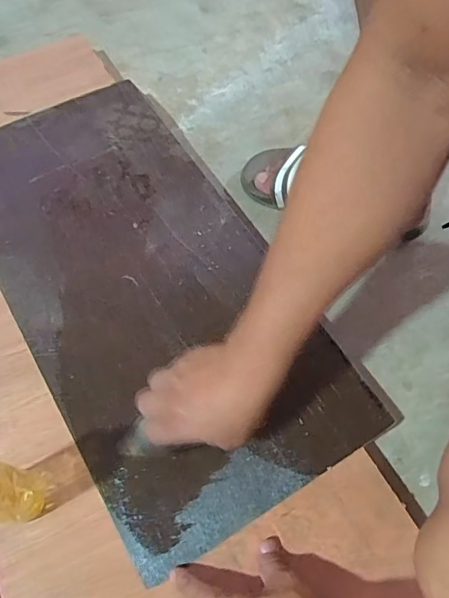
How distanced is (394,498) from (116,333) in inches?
13.87

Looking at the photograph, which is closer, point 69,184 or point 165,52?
point 69,184

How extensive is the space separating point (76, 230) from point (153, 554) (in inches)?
15.75

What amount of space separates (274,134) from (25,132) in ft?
1.242

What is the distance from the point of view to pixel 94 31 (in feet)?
2.860

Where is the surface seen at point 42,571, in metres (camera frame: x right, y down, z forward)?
(-0.174, 0.261, 0.421)

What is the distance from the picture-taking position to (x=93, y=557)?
42.6cm

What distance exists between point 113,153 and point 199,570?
21.55 inches

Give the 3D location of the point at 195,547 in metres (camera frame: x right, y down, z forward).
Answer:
(-0.028, 0.241, 0.428)

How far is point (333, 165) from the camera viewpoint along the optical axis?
0.309 metres

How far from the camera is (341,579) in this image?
0.427 meters

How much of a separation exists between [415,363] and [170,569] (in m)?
0.372

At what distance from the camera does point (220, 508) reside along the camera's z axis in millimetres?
445

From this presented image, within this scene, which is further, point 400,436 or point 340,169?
point 400,436

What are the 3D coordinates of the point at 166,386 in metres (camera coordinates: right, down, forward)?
(-0.053, 0.081, 0.417)

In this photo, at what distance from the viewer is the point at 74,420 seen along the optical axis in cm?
49.0

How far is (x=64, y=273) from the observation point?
0.576 m

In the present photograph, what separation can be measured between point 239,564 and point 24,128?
2.134ft

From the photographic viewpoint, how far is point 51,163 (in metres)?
0.659

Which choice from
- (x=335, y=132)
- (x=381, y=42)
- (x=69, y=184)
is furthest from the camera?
(x=69, y=184)

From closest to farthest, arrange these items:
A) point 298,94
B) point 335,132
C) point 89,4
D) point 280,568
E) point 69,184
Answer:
point 335,132, point 280,568, point 69,184, point 298,94, point 89,4

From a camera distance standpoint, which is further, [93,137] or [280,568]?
[93,137]

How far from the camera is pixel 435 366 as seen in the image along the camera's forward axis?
57.1 centimetres
